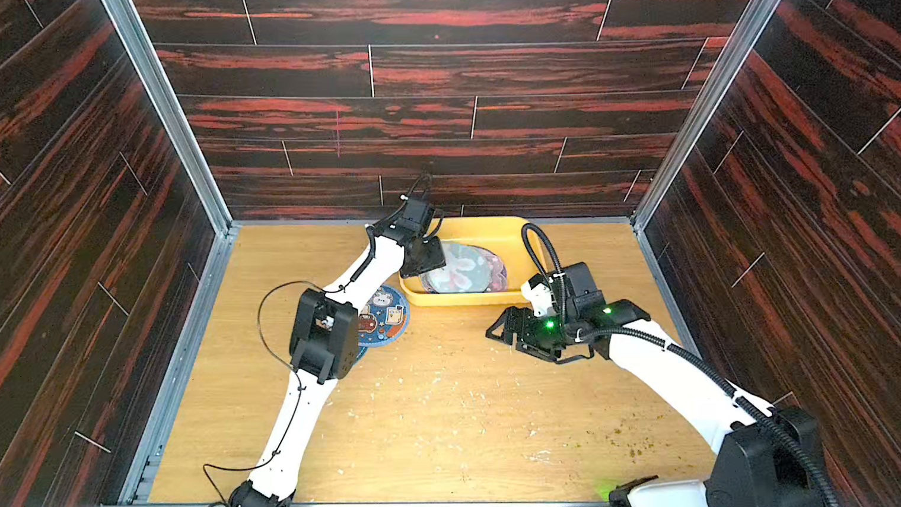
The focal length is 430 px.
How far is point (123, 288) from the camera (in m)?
0.831
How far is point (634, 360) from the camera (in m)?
0.559
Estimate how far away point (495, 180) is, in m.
1.125
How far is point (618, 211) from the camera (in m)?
1.232
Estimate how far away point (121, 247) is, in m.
0.837
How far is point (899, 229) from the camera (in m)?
0.588
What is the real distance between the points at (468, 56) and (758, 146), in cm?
58.5
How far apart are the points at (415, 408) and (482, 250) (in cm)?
45.7
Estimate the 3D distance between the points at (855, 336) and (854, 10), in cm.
49.1
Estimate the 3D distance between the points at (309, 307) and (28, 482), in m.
0.474
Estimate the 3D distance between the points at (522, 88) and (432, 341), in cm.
58.9
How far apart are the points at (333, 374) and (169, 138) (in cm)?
72.0
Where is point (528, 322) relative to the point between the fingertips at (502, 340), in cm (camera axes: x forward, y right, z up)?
-9.2, 2.6, 4.7
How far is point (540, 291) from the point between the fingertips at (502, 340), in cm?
12.5
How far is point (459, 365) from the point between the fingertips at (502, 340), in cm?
14.8
